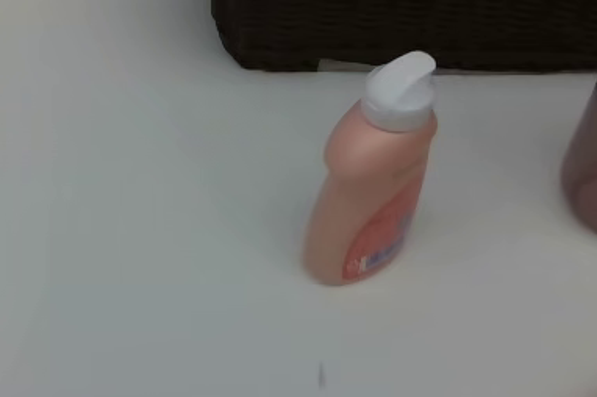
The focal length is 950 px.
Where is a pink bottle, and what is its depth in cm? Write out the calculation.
Location: (371, 180)
Edge pixels: (323, 155), (422, 180)
Span in pixels = √((422 − 323)² + (180 − 155)²) = 102 px
True span ≈ 4.8 cm
Depth = focal length × true span ÷ span in pixels = 950 × 4.8 ÷ 102 = 44.7 cm
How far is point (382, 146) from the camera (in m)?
0.397
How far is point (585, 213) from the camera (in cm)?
48.2
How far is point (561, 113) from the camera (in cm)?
54.1
